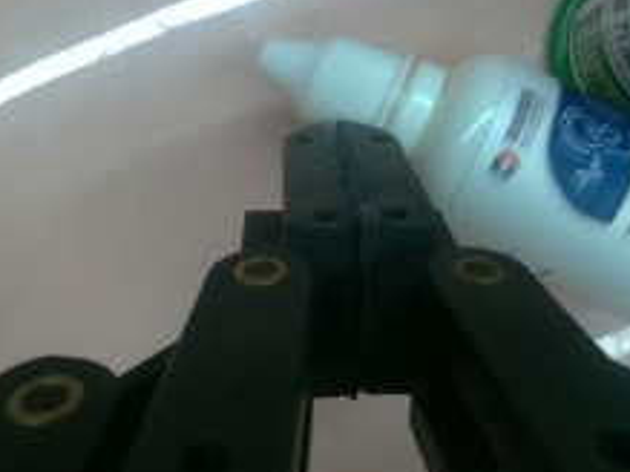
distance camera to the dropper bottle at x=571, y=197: 0.095m.
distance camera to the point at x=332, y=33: 0.121m.
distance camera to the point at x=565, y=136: 0.095m.
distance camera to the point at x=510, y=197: 0.094m.
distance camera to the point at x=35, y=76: 0.122m.
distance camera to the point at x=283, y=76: 0.100m.
